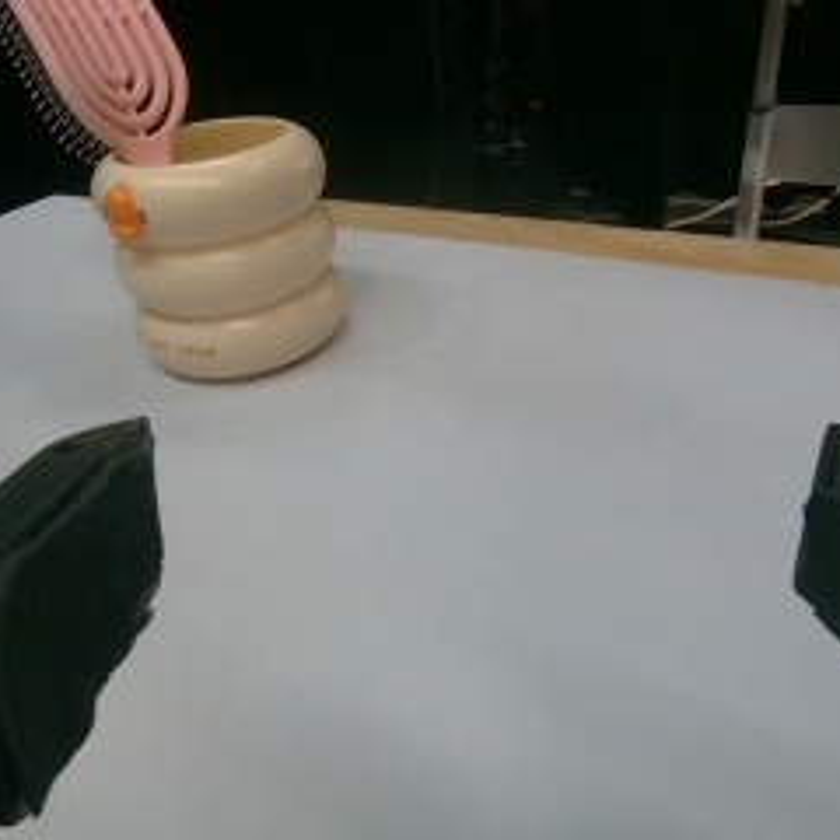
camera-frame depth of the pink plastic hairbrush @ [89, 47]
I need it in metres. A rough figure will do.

Roughly 0.31m

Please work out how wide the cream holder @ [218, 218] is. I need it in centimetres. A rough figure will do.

Roughly 10cm

